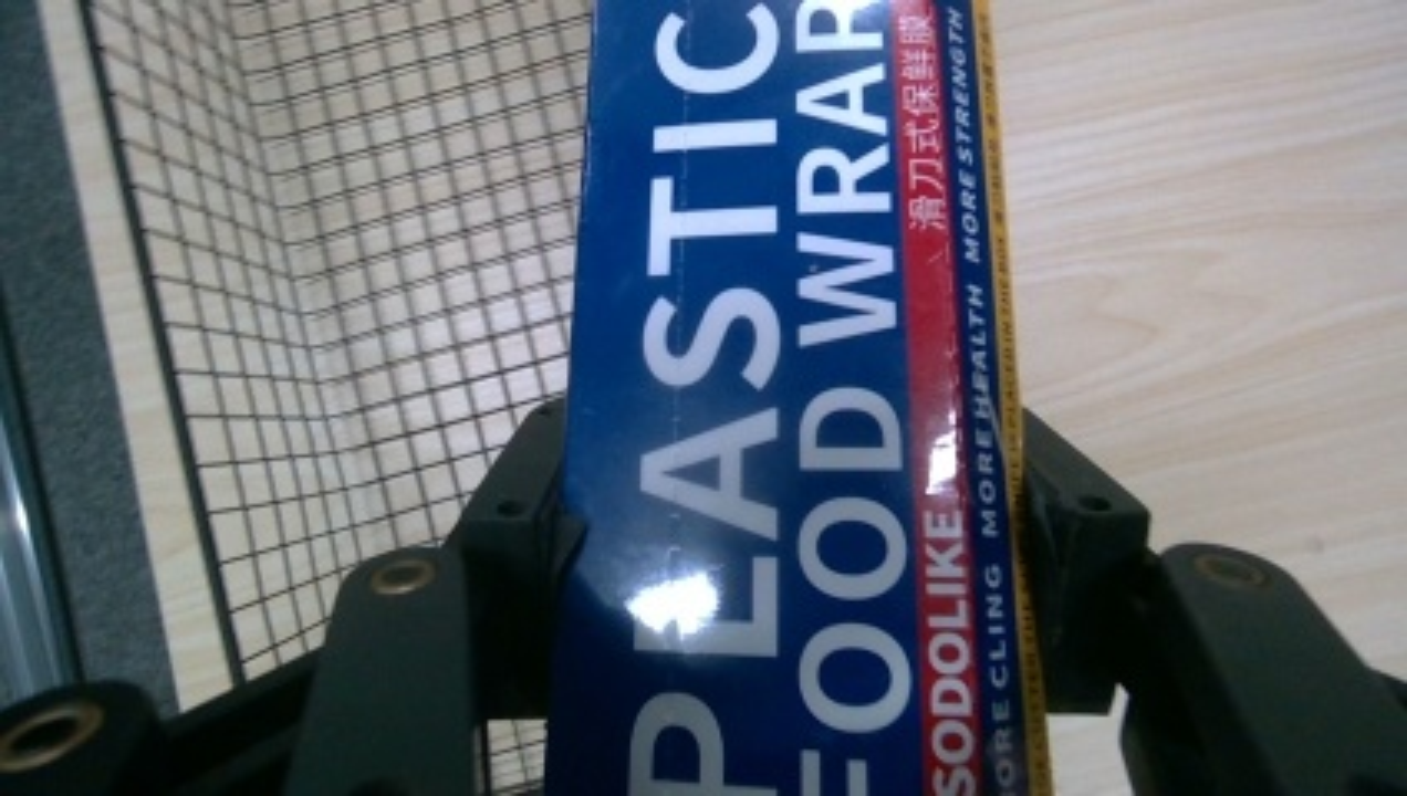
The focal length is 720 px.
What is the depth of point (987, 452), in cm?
7.6
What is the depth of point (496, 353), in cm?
26.1
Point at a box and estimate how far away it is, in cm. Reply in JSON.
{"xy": [798, 648], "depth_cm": 7.2}
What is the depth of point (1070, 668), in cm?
7.4
